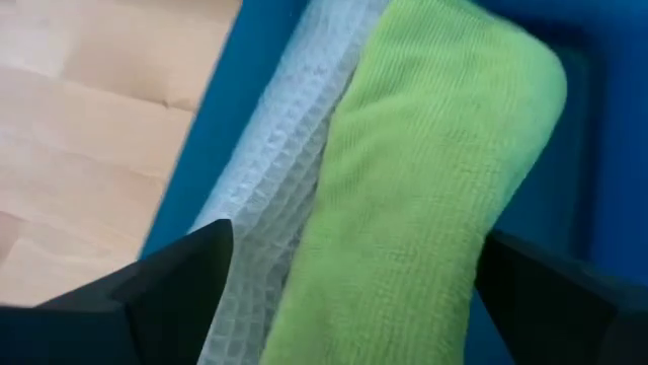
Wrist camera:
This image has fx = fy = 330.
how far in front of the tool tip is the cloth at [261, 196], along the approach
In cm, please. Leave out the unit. 1.7
